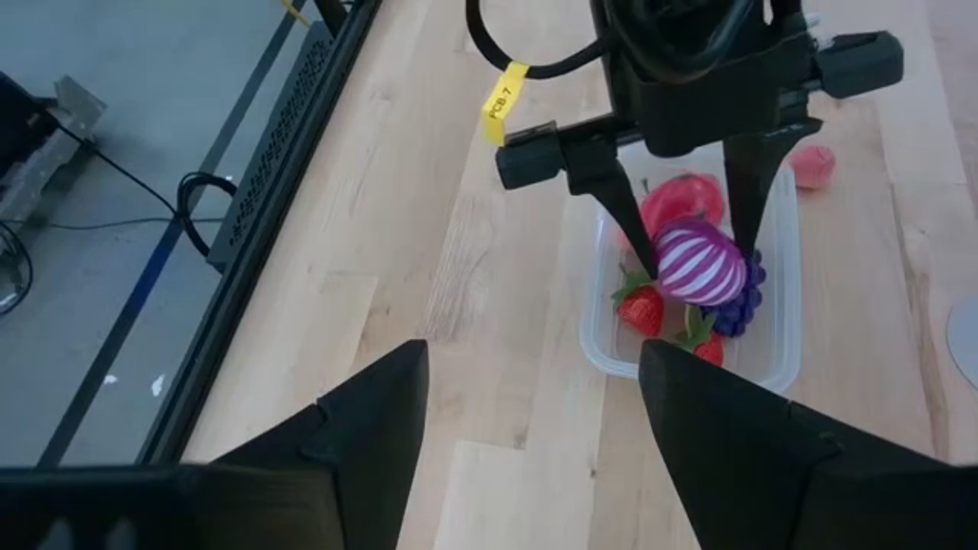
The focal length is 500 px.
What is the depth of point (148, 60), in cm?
216.7
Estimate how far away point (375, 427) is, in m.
0.071
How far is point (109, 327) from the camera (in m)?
1.517
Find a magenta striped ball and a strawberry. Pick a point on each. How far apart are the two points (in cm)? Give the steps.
Magenta striped ball: pixel (700, 260), depth ≈ 26.1 cm
Strawberry: pixel (639, 306), depth ≈ 32.7 cm
Gap in the image plane ≈ 3.1 cm
Depth gap = 32.7 − 26.1 = 6.6 cm
Distance = √(gap in the image plane² + depth gap²) = √(3.1² + 6.6²) = 7.3 cm
